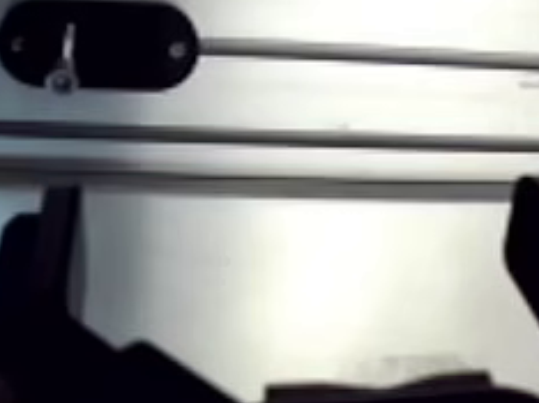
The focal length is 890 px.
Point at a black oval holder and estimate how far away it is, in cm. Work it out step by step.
Pixel: (141, 47)
Opposite edges: (94, 1), (94, 88)
Apparent span = 88 − 1 = 87 px
Physical span ≈ 4.5 cm
Distance from the camera = focal length × physical span ÷ apparent span = 890 × 4.5 ÷ 87 = 46.0 cm
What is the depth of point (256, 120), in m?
0.477
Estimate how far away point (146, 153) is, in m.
0.485
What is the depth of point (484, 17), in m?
0.457
